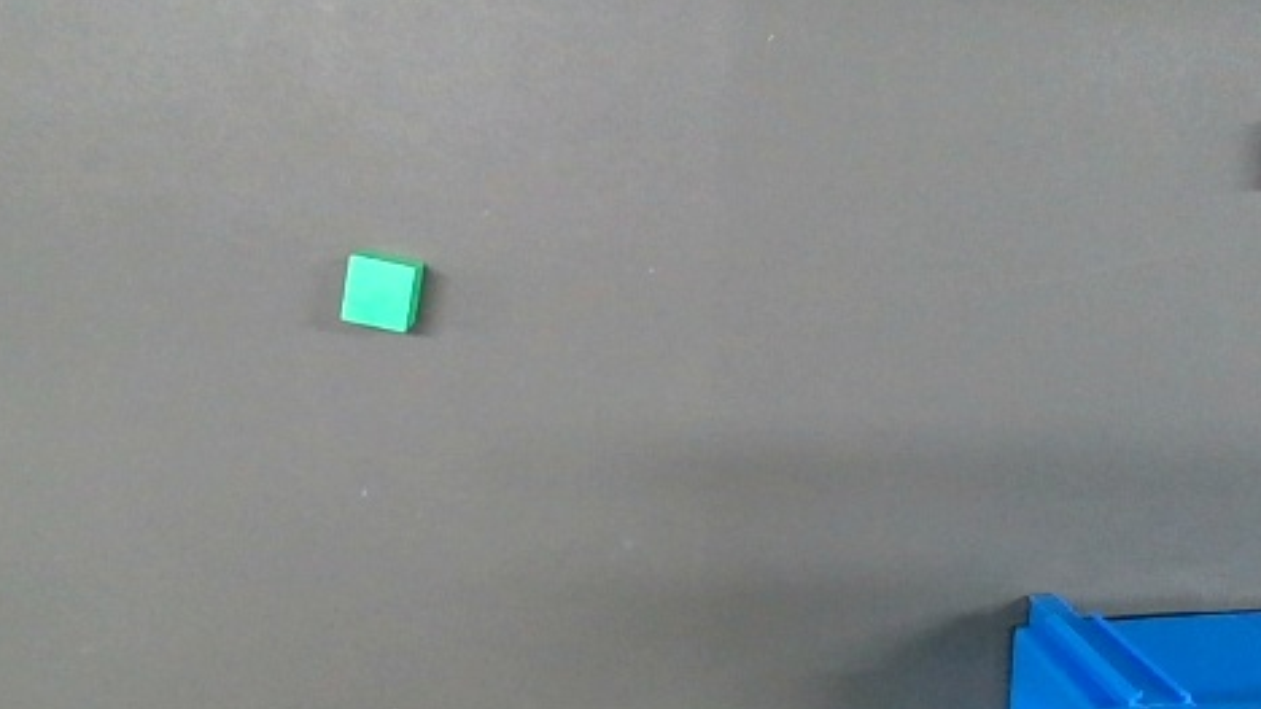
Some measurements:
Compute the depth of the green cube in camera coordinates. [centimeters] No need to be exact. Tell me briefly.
Close to 56 centimeters.
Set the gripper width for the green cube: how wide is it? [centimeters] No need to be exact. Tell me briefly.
Something like 4 centimeters.
